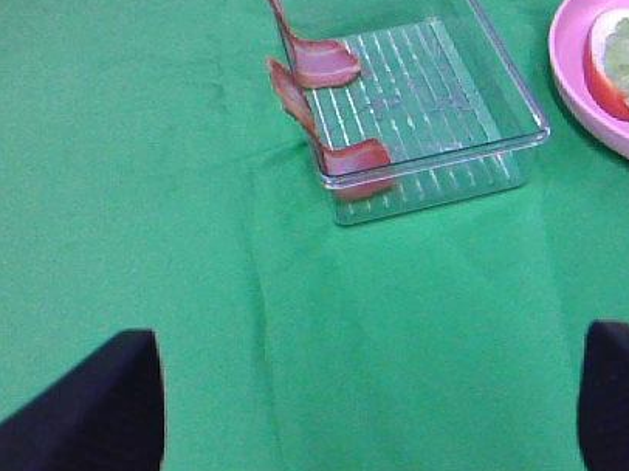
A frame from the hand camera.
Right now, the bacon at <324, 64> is 434mm from the gripper tips.
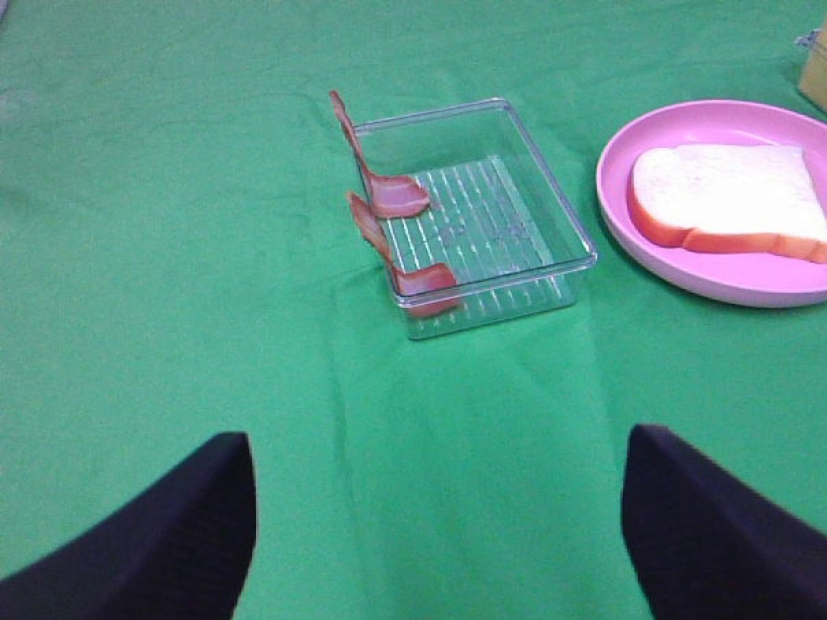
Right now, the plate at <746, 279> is 406mm from the gripper tips.
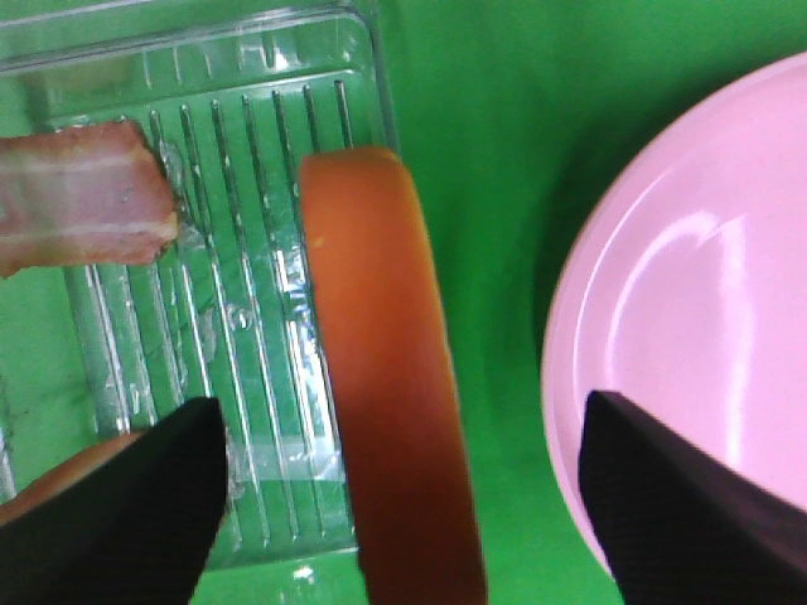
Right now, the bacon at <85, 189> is 159mm from the gripper tips.
